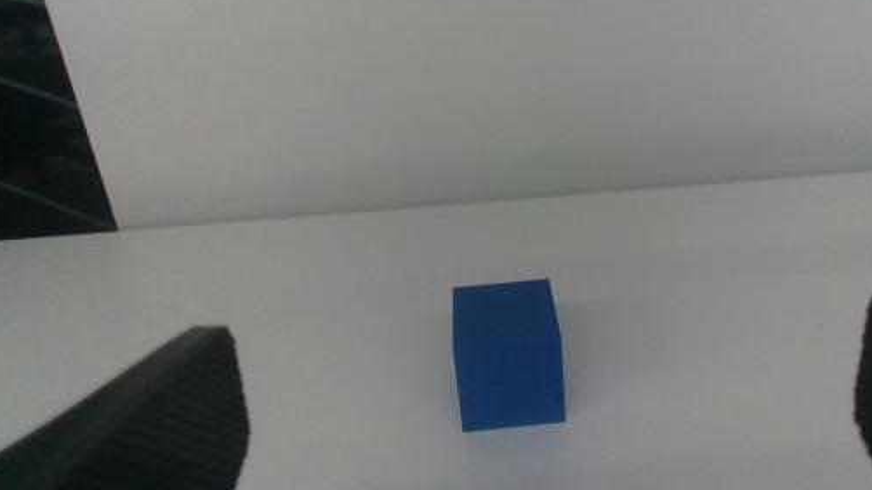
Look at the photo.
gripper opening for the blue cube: 5 cm
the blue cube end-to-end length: 7 cm
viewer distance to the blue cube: 35 cm
